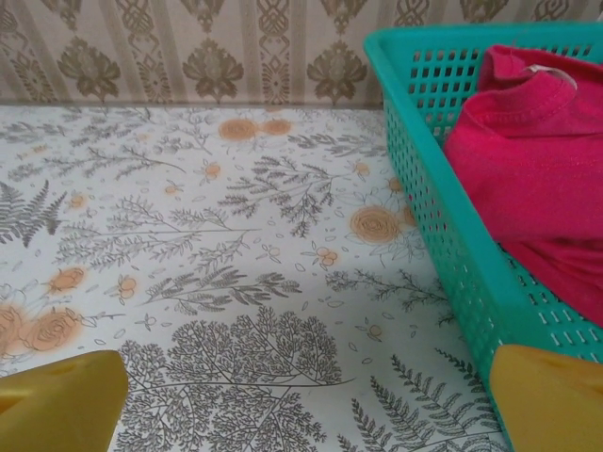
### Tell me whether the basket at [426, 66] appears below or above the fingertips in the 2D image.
Above

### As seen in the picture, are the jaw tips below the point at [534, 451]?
No

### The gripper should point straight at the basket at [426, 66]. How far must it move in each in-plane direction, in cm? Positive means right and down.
(11, -6)

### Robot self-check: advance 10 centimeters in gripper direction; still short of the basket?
Yes

